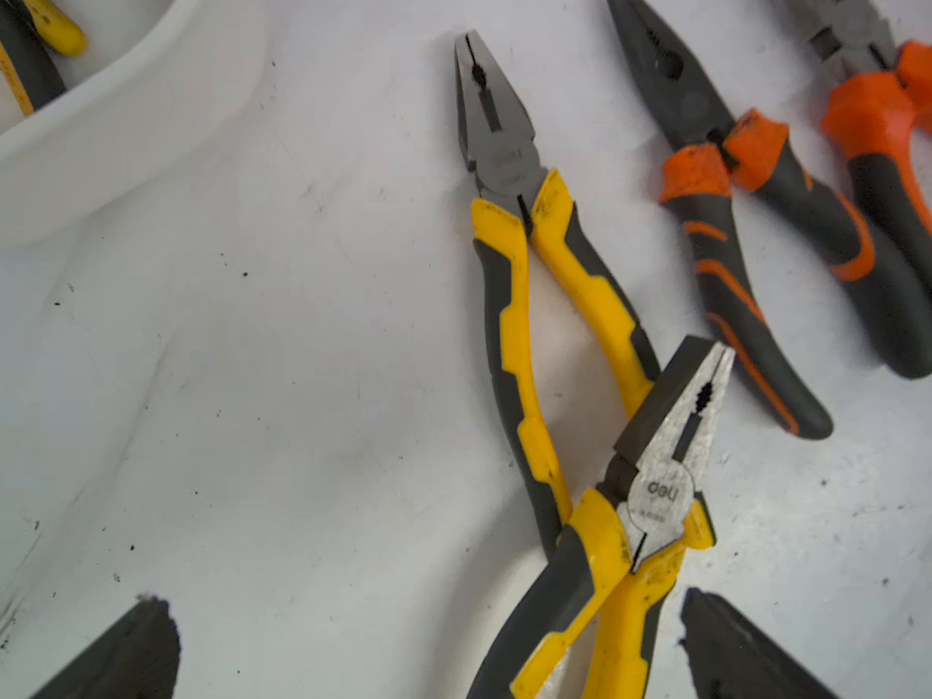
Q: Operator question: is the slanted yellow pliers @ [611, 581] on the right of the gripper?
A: yep
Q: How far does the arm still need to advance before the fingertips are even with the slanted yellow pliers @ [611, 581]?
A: Something like 3.6 cm.
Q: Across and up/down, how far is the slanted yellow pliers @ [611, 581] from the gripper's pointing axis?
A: Shift 5.4 cm to the right and 3.6 cm down.
